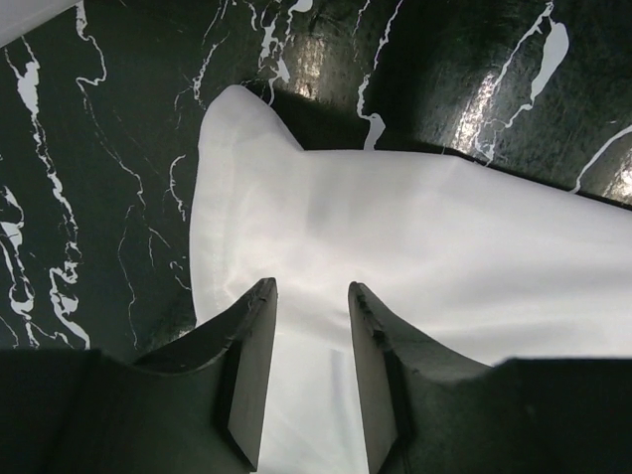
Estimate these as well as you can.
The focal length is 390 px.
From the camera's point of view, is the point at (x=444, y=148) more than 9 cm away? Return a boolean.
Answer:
true
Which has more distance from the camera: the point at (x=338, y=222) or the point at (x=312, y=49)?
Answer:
point at (x=338, y=222)
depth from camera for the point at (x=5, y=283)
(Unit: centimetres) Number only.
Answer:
28.7
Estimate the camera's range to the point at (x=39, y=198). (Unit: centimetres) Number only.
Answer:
23.6
